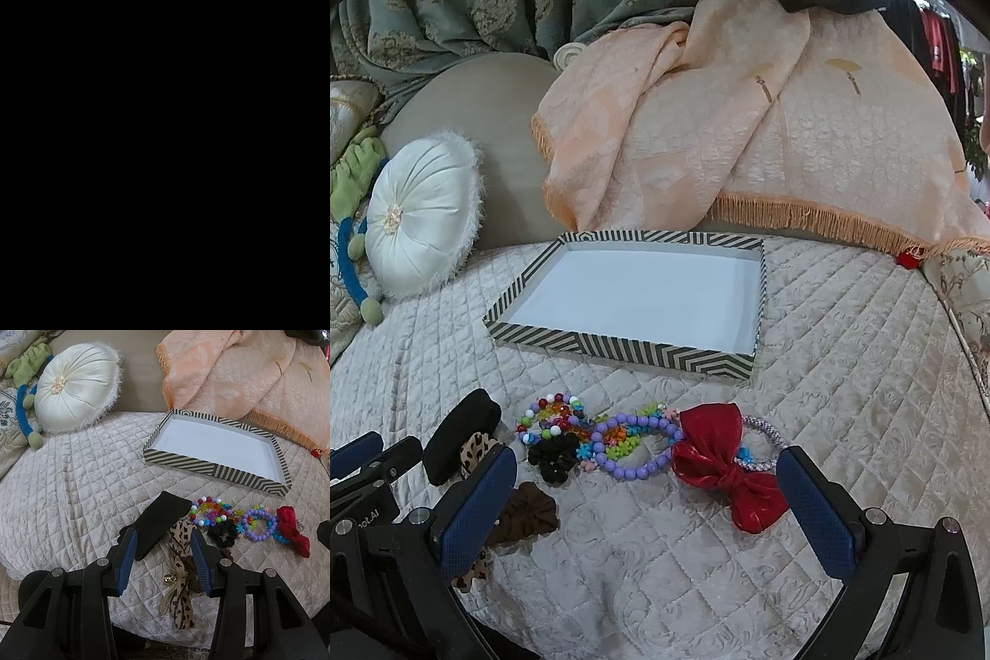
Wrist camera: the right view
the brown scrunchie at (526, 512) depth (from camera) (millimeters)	195
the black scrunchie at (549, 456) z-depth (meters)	0.232
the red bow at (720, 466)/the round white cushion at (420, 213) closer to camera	red bow
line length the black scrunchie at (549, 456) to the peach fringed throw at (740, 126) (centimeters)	48.4
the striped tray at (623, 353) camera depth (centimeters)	31.1
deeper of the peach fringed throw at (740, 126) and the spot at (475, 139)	spot at (475, 139)
